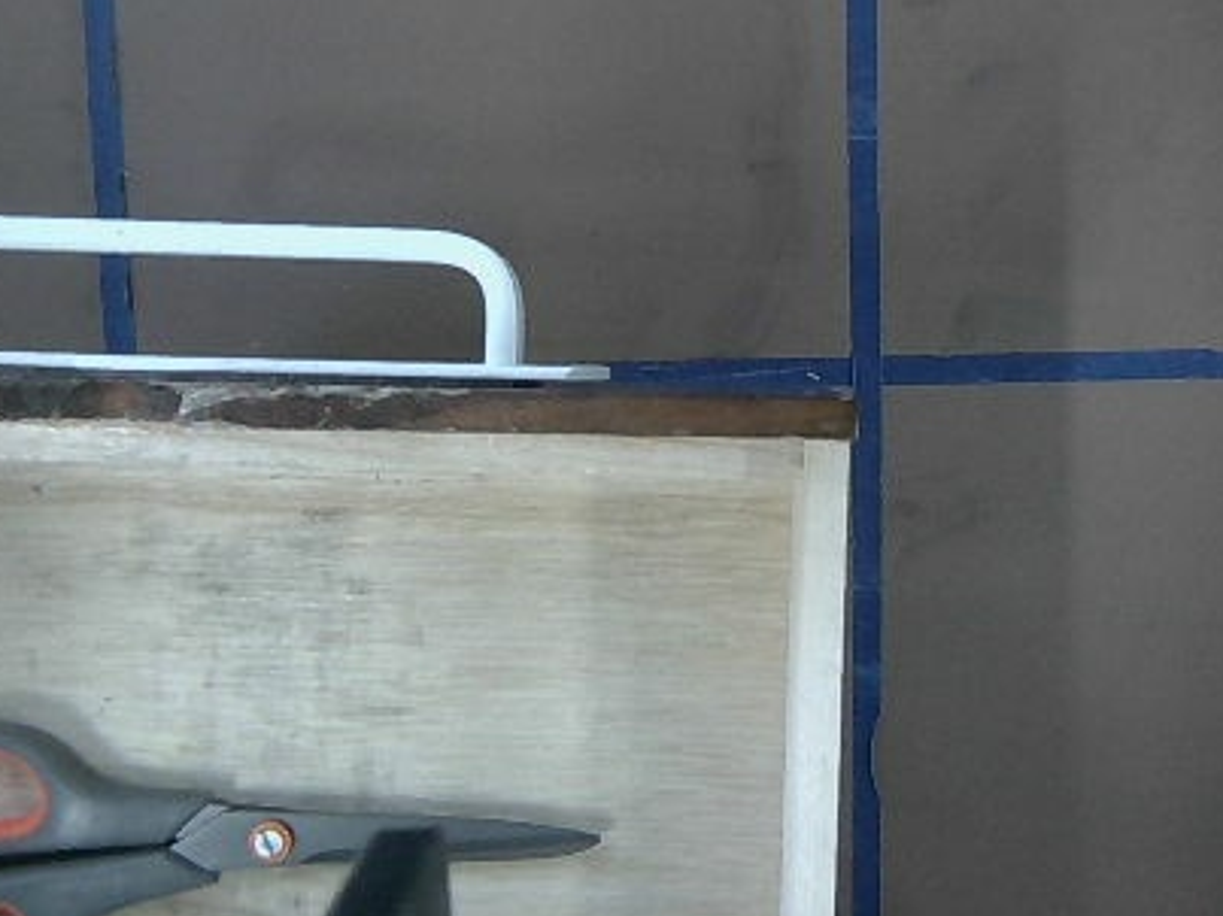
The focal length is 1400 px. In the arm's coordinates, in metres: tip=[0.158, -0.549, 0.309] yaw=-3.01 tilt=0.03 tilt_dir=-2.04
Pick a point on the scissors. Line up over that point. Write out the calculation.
Scissors: pixel (22, 847)
Going straight down, the gripper lands at: (806, 544)
Gap right in the picture ≈ -0.195 m
Gap up in the picture ≈ -0.081 m
Picture right, in the arm's axes = (cos(yaw), sin(yaw)) = (cos(-3.01), sin(-3.01)) = (-0.991, -0.131)
Picture up, in the arm's axes = (-sin(yaw), cos(yaw)) = (0.131, -0.991)
Move = gap right · picture right + gap up · picture up = -0.195 · (-0.991, -0.131) + (-0.081) · (0.131, -0.991) = (0.183, 0.106) m
Target = tip + move = (0.158, -0.549) + (0.183, 0.106) = (0.341, -0.443) m
Distance to move = √(0.183² + 0.106²) = 0.211 m
Lined up before the move (within 0.02 m)? 0.211 ≥ 0.02, so no
